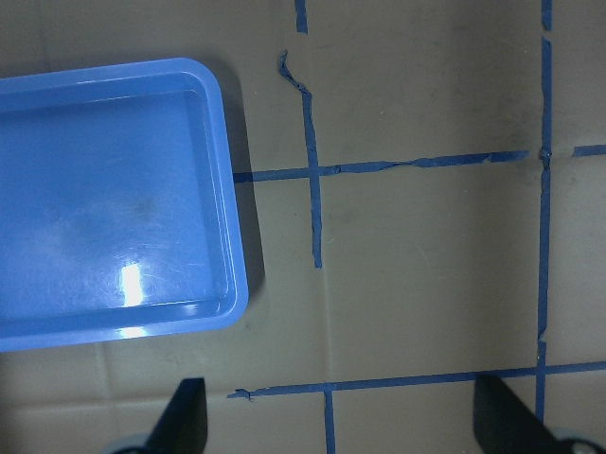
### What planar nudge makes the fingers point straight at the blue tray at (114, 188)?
left 0.210 metres, up 0.064 metres

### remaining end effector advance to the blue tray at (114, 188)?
0.303 metres

